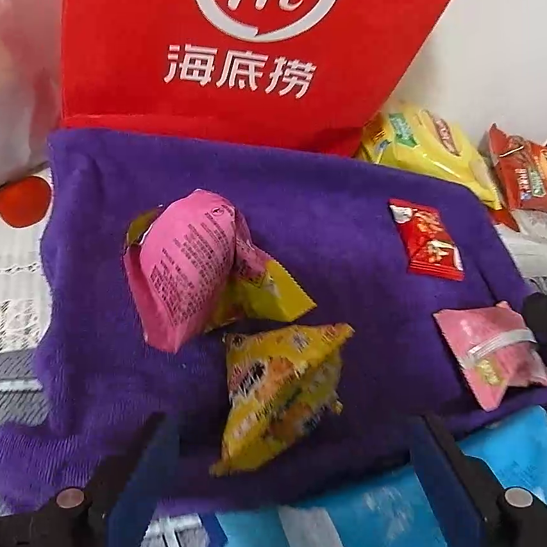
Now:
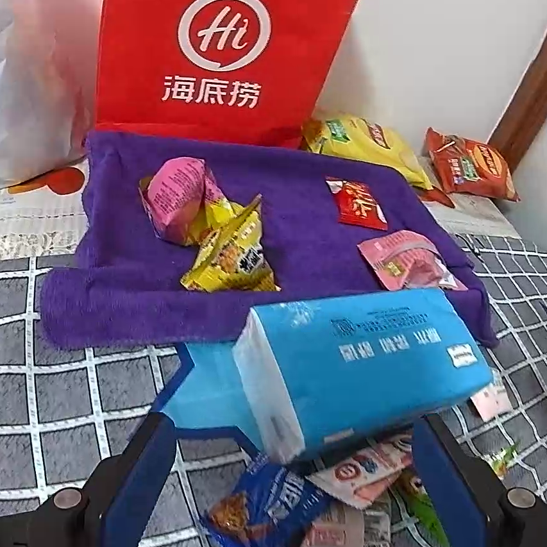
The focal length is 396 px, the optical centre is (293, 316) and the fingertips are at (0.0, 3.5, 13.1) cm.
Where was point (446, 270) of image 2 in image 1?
[539, 359]
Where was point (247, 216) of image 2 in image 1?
[317, 346]
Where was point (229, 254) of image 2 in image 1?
[288, 417]
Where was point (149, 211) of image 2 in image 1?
[142, 288]
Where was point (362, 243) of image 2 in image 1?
[441, 313]
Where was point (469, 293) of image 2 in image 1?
out of view
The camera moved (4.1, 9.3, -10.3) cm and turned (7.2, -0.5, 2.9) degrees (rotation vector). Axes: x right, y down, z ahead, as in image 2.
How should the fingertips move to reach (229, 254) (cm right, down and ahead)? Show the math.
Match in image 1: (288, 417)
Lens distortion: small
With the camera's turn undone = (288, 417) rotated by (-7.2, 0.5, -2.9) degrees = (298, 472)
Parallax in y = 472 - 254 = 218 px
Pixels from centre = 472 - 316 = 156 px
Depth = (focal length × move down - pixels from centre × move ahead) / parallax = (396 × 9.3 - 156 × (-10.3)) / 218 = (3682.8 - (-1606.8)) / 218 = 5289.6 / 218 = 24.3 cm
Right of the camera = (x - centre x) × depth / focal length = (229 - 293) × 24.3 / 396 = -3.9 cm
Down from the camera = (y - centre y) × depth / focal length = (254 - 316) × 24.3 / 396 = -3.8 cm
Offset = (right, down, depth) - fingertips = (-3.9, -3.8, 24.3) - (0.0, 3.5, 13.1) = (-3.9, -7.3, 11.2) cm
Between the fingers? no
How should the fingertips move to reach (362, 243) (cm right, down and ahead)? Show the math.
Match in image 1: (441, 313)
Lens distortion: small
With the camera's turn undone = (441, 313) rotated by (-7.2, 0.5, -2.9) degrees = (447, 355)
Parallax in y = 355 - 243 = 112 px
Pixels from centre = 355 - 316 = 39 px
Depth = (focal length × move down - pixels from centre × move ahead) / parallax = (396 × 9.3 - 39 × (-10.3)) / 112 = (3682.8 - (-401.7)) / 112 = 4084.5 / 112 = 36.5 cm
Right of the camera ≈ 6.5 cm
Down from the camera ≈ -6.9 cm
Offset = (right, down, depth) - fingertips = (6.5, -6.9, 36.5) - (0.0, 3.5, 13.1) = (6.5, -10.4, 23.4) cm
Between the fingers? no
